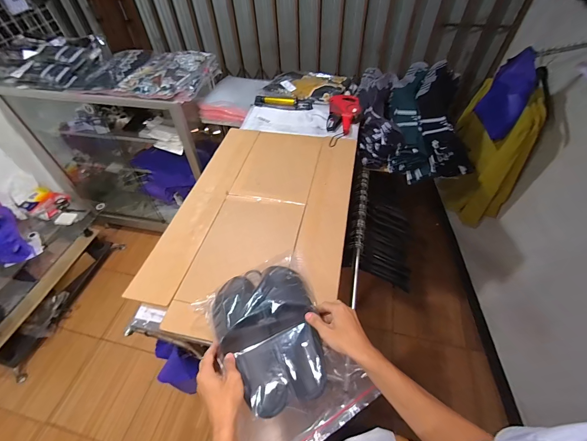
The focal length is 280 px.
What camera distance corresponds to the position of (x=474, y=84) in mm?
1799

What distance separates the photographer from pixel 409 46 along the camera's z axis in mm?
1809

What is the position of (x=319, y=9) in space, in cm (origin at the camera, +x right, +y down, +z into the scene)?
(16.4, -133.3, 176.0)

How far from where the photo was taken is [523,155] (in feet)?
3.75

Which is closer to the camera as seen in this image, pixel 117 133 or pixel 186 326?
pixel 186 326

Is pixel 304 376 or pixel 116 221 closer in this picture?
pixel 304 376

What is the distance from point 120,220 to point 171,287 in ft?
5.29

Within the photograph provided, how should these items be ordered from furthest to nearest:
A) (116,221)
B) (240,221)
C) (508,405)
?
(116,221) > (508,405) > (240,221)

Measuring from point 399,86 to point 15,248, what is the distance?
2.02 meters

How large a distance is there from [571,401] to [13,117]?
2.78m

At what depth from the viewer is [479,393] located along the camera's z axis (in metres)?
1.28

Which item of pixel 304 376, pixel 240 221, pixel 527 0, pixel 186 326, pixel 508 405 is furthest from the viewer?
pixel 527 0

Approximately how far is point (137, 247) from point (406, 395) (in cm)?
193.3

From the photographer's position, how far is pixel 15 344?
4.593ft

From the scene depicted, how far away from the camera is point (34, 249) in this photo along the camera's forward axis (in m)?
1.46

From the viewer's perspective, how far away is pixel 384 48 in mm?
1842

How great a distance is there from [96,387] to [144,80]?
4.959ft

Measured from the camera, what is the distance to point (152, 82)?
1143 millimetres

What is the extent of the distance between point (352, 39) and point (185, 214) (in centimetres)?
167.8

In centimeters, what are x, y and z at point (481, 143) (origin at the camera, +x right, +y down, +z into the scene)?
(91.0, -37.0, 135.3)

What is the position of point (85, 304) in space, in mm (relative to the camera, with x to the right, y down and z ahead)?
(-1203, 483, 1595)

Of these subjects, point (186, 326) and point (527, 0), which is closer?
point (186, 326)

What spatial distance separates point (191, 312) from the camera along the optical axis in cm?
64.2
